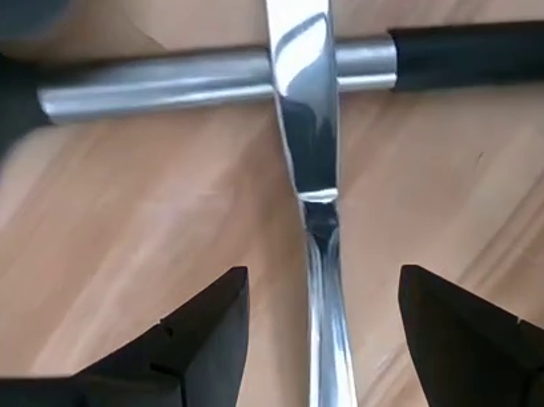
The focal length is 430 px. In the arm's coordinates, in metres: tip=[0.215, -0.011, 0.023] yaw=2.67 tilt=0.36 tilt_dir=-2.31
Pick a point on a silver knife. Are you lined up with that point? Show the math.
Silver knife: at (309, 168)
Going straight down, the gripper lands at: (313, 262)
Error right in the picture ≈ -0.003 m
Error up in the picture ≈ 0.030 m
Picture right, in the arm's axes = (cos(yaw), sin(yaw)) = (cos(2.67), sin(2.67)) = (-0.891, 0.454)
Picture up, in the arm's axes = (-sin(yaw), cos(yaw)) = (-0.454, -0.891)
Move = error right · picture right + error up · picture up = -0.003 · (-0.891, 0.454) + 0.030 · (-0.454, -0.891) = (-0.011, -0.028) m
Target = tip + move = (0.215, -0.011) + (-0.011, -0.028) = (0.204, -0.039) m
Length of the move = √((-0.011)² + (-0.028)²) = 0.030 m
Lined up (within 0.02 m)? 0.030 ≥ 0.02, so no
